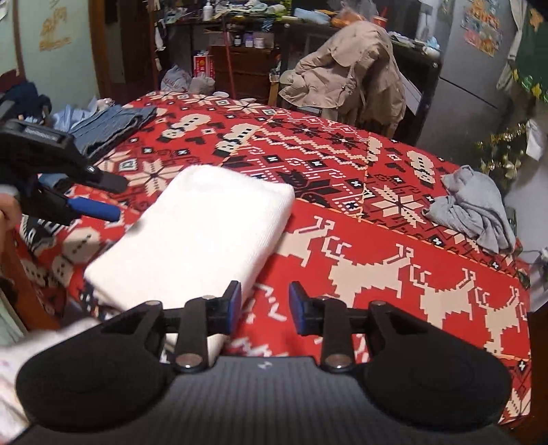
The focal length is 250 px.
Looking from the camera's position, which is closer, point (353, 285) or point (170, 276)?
point (170, 276)

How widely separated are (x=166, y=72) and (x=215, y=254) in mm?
2344

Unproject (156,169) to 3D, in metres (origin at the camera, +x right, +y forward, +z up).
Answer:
(-0.171, 0.371, 0.087)

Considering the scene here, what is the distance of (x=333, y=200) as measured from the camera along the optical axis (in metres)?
0.347

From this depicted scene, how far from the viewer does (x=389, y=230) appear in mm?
312

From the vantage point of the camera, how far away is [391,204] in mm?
350

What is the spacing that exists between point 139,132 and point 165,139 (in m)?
0.079

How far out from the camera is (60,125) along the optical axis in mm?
1038

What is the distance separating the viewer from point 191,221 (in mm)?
242

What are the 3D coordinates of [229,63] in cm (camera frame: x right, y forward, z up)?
(-25.6, 157.5, 117.3)

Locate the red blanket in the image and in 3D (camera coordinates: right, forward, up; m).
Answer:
[393,274], at (0.149, 0.262, -0.057)

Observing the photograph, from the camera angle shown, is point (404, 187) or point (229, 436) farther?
point (404, 187)

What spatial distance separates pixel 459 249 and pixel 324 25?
148.4 centimetres

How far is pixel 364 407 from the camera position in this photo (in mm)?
39

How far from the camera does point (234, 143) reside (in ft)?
1.448

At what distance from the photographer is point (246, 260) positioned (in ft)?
0.703

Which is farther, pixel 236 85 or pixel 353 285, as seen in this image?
pixel 236 85

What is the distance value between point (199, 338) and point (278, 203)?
0.705ft

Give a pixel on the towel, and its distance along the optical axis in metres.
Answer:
(192, 236), 0.229 metres
